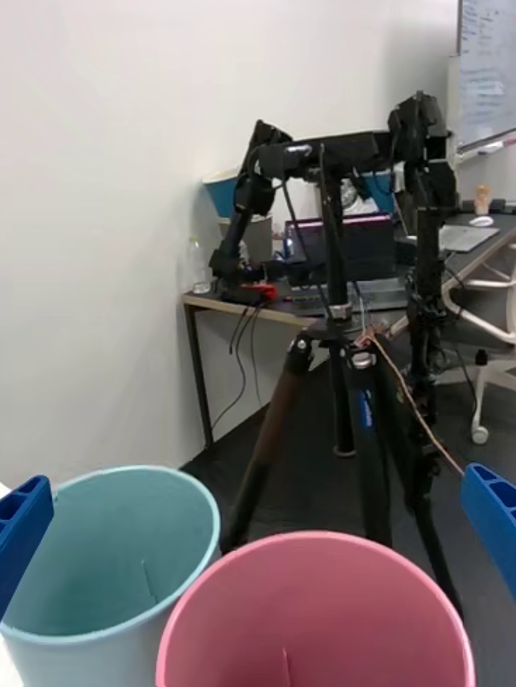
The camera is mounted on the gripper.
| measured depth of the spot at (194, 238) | 1.99 m |
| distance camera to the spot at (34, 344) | 1.59 m |
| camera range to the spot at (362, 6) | 2.55 m |
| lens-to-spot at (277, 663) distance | 0.40 m |
